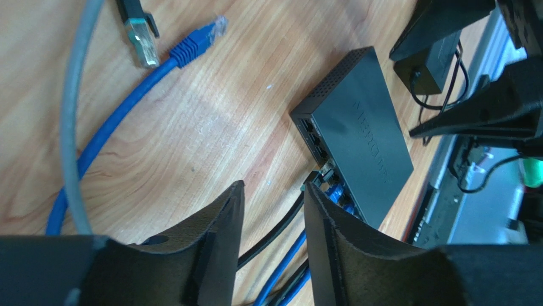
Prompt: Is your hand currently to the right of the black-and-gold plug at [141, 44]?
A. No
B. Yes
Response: B.

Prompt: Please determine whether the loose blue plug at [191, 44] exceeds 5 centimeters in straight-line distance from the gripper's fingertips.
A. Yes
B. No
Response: A.

